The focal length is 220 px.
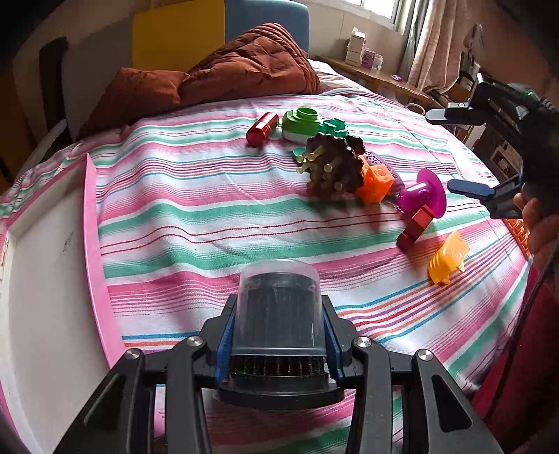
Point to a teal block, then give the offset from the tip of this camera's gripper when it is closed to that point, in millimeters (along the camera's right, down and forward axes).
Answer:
[335, 126], offset (55, -145, 45)

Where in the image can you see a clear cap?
[278,314]

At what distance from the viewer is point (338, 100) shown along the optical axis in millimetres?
376

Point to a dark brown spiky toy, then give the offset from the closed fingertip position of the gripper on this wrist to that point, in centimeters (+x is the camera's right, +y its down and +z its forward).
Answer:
[332,168], offset (4.4, -9.5, 2.8)

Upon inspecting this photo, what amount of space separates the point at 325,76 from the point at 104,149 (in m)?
0.572

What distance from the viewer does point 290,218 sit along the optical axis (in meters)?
0.177

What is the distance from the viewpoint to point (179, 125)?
0.261m

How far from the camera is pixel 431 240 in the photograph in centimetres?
18.2

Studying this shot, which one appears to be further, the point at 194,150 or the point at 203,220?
the point at 194,150

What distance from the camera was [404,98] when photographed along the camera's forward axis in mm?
782

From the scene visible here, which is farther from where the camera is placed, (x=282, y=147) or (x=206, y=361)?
(x=282, y=147)

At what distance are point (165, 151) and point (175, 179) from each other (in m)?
0.060

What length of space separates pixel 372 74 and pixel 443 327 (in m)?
1.085

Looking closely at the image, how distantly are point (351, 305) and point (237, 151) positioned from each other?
0.649ft

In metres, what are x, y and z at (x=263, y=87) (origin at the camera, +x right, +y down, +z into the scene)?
(-0.026, -0.299, 0.328)

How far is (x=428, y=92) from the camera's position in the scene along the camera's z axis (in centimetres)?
99.9

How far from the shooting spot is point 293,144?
0.820 feet

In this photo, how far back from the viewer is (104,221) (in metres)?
0.155

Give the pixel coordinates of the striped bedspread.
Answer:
(210, 217)

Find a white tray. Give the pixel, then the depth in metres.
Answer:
(96,244), 0.132 metres

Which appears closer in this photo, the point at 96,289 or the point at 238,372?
the point at 238,372

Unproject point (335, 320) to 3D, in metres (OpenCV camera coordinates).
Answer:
(0.026, 0.035, 0.091)

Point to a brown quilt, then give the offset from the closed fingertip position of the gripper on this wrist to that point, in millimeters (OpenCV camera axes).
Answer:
[217, 75], offset (-105, -330, 148)
